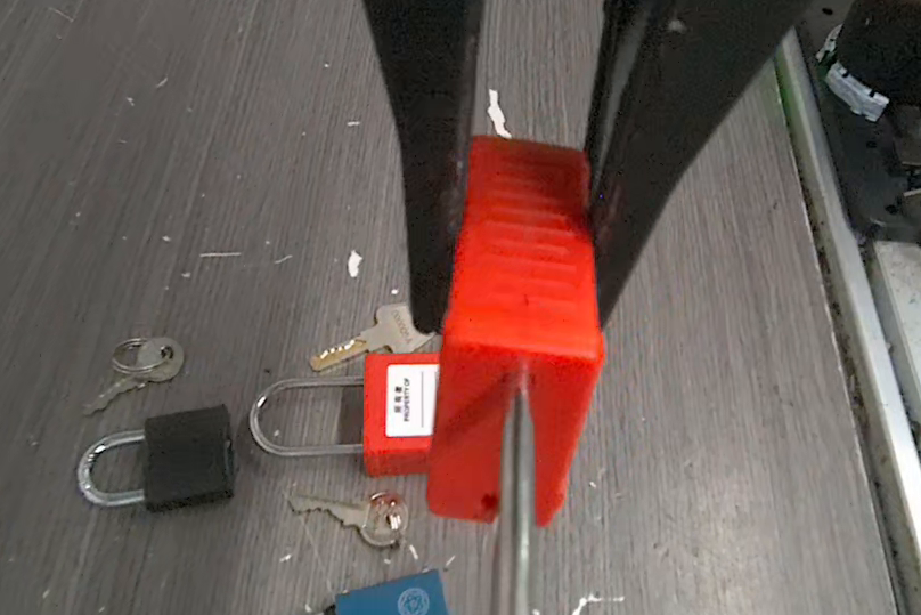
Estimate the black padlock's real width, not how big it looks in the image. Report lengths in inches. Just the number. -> 1.2
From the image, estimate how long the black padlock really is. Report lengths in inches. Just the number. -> 2.3
